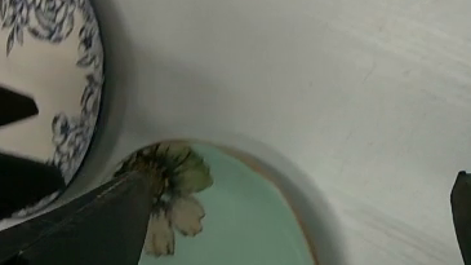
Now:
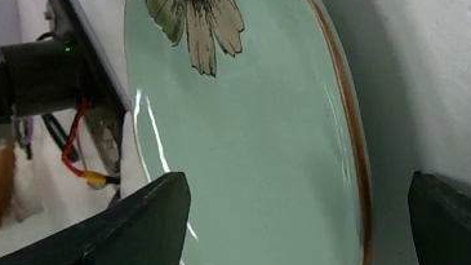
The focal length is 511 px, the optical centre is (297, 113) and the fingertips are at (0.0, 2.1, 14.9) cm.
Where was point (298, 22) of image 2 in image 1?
[262, 198]
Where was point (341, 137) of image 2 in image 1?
[303, 259]
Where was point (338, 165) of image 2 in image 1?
out of view
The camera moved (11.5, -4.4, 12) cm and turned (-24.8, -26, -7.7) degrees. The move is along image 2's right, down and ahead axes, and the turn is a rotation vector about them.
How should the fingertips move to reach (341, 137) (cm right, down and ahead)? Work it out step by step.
Match in image 1: (303, 259)
Lens distortion: small
Corrected for the turn = (303, 259) rotated by (24.8, 26, 7.7) degrees = (546, 50)
Disparity in x = 546 - 341 = 205 px
Pixels from centre = 546 - 297 = 249 px
Depth = (focal length × move right - pixels from centre × move ahead) / disparity = (511 × 11.5 - 249 × 12) / 205 = (5876.5 - 2988) / 205 = 2888.5 / 205 = 14.1 cm
Right of the camera = (x - centre x) × depth / focal length = (341 - 297) × 14.1 / 511 = 1.2 cm
Down from the camera = (y - centre y) × depth / focal length = (137 - 113) × 14.1 / 511 = 0.7 cm
Offset = (right, down, depth) - fingertips = (1.2, 0.7, 14.1) - (0.0, 2.1, 14.9) = (1.2, -1.4, -0.8) cm
Would the fingertips close on that exact spot? maybe
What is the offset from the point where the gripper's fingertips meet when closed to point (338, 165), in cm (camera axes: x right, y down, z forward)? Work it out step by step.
Match in image 1: out of view, so can't triangulate
Estimated depth ≈ 16.5 cm
Right of the camera = (x - centre x) × depth / focal length = (338 - 297) × 16.5 / 511 = 1.3 cm
Down from the camera = (y - centre y) × depth / focal length = (165 - 113) × 16.5 / 511 = 1.7 cm
Offset = (right, down, depth) - fingertips = (1.3, 1.7, 16.5) - (0.0, 2.1, 14.9) = (1.3, -0.4, 1.6) cm
Would the fingertips close on that exact spot? maybe
